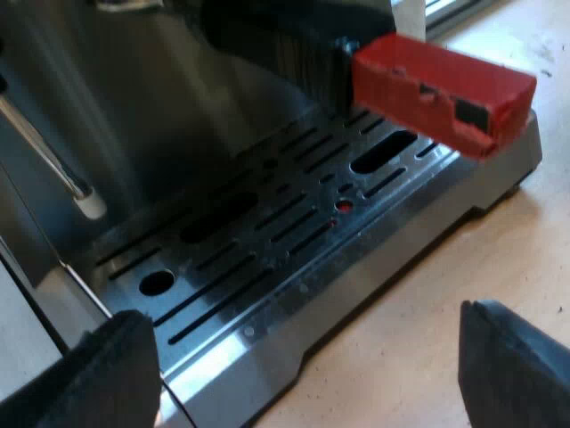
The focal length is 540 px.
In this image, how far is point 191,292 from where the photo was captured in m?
0.284

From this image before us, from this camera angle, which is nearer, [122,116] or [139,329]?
[139,329]

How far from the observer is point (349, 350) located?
1.017 ft

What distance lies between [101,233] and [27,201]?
4.7cm

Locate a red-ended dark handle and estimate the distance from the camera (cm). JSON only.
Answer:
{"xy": [441, 85], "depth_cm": 13.5}

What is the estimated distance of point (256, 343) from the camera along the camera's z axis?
0.859 feet

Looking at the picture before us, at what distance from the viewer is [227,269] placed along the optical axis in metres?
0.293

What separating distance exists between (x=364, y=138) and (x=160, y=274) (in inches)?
6.49

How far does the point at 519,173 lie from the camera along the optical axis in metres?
0.374

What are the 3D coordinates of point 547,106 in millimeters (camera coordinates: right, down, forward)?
(217, -103, 464)

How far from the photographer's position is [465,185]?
33.8cm

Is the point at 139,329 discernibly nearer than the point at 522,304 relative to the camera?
Yes

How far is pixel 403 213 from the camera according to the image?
0.316 m

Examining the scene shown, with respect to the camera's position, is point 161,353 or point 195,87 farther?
point 195,87

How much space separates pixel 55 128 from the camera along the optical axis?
0.916ft

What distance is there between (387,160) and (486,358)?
0.261 m

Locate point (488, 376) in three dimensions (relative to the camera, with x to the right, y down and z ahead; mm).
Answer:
(37, 28, 104)

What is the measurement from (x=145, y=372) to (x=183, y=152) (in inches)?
9.60
